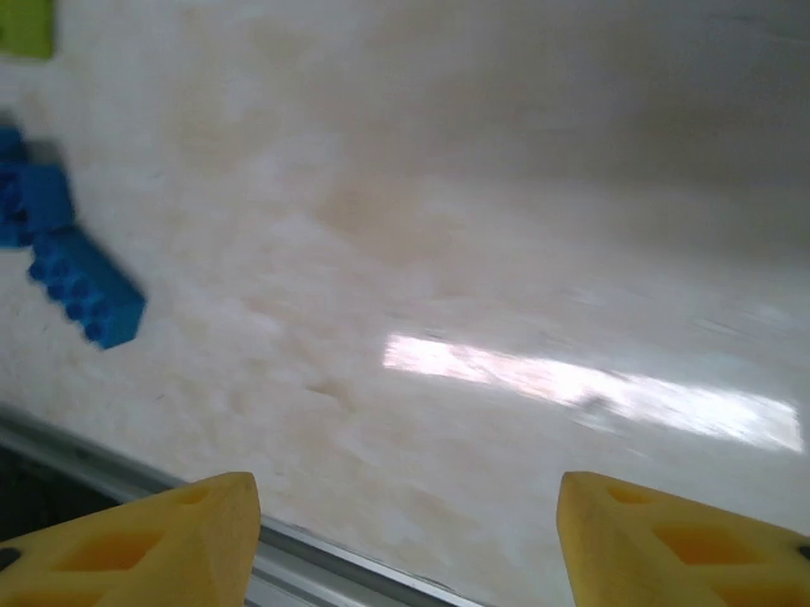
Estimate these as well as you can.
1. If a conveyor moved the blue lego at pixel x=80, y=278 sideways until it reached the gripper, would it carry the blue lego at pixel x=80, y=278 right or left in the camera image?
right
2. If this photo were rotated 90 degrees clockwise, would the blue lego at pixel x=80, y=278 end up nearer the top or bottom?
top
3. To close the horizontal gap between the blue brick at pixel x=34, y=192 and the gripper by moving only the gripper, should it be shifted right or left?
left
4. A gripper heading camera-right to come level with the blue brick at pixel x=34, y=192 halts here. Which error is this, overshot or stopped short?
overshot
